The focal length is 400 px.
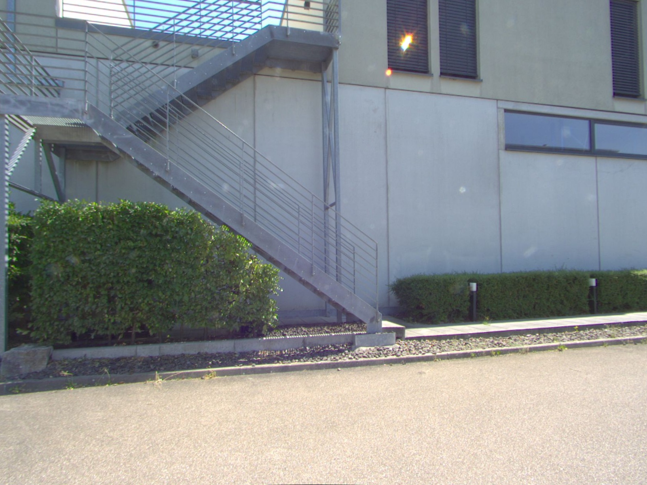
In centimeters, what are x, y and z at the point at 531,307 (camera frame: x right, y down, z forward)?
(419, 126, 808)

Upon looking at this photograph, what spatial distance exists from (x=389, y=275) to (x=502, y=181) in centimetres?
357

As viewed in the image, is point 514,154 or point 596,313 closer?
point 596,313

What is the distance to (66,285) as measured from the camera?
4966 mm

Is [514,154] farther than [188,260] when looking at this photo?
Yes

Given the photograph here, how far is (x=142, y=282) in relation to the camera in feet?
17.1

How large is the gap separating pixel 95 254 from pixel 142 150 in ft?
4.81

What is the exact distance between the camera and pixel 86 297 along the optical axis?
5071 millimetres

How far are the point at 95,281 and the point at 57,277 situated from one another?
0.45 meters

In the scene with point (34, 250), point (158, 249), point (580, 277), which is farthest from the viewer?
point (580, 277)

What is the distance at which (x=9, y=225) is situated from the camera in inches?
199

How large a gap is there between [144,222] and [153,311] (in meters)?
1.16

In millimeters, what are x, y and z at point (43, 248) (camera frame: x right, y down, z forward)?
(-3520, 73, 4914)

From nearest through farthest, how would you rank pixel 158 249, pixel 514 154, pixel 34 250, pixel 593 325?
1. pixel 158 249
2. pixel 34 250
3. pixel 593 325
4. pixel 514 154

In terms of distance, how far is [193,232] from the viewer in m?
5.38

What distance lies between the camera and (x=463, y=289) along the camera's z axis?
7.68 meters

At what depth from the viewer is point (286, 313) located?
314 inches

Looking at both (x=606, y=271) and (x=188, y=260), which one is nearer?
(x=188, y=260)

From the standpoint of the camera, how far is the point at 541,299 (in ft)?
26.8

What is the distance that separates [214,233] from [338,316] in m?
2.83

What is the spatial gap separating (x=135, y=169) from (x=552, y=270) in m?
8.57

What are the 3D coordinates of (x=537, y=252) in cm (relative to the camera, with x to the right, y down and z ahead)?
(514, 23, 966)

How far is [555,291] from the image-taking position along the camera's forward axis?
8.25 metres
